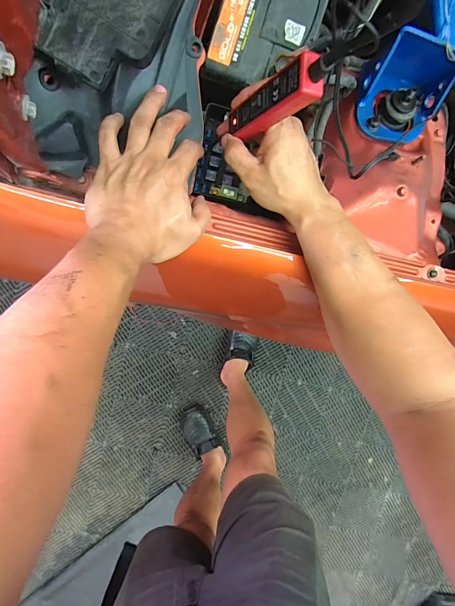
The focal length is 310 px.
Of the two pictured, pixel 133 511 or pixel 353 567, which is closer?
pixel 133 511

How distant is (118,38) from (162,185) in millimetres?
138

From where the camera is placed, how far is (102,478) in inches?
48.68

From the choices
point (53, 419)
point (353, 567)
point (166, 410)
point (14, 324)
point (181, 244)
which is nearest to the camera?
point (53, 419)

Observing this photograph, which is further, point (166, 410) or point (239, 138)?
point (166, 410)

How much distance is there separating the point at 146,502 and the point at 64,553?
1.272 feet

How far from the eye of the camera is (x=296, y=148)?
0.319 meters

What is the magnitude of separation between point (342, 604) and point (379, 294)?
1840 millimetres

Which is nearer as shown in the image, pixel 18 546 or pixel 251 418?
pixel 18 546

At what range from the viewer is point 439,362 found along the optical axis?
0.929ft

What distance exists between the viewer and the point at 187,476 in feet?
4.131

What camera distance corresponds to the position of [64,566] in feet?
4.158

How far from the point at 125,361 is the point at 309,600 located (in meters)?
0.900

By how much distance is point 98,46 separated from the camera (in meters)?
0.288

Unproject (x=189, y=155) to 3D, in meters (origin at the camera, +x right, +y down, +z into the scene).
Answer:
(-0.038, -0.148, 0.313)

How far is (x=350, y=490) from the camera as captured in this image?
4.354 feet

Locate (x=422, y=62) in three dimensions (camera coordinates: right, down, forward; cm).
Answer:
(27.2, -33.6, 43.6)

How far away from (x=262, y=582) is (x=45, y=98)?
26.76 inches

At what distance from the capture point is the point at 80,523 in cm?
126.4

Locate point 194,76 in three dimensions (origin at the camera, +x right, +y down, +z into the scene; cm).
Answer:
(-3.7, -25.7, 35.5)

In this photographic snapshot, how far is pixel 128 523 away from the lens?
126.9cm

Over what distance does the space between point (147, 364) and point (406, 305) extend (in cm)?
101.3

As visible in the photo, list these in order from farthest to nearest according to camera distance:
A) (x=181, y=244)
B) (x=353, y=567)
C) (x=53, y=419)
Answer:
(x=353, y=567), (x=181, y=244), (x=53, y=419)
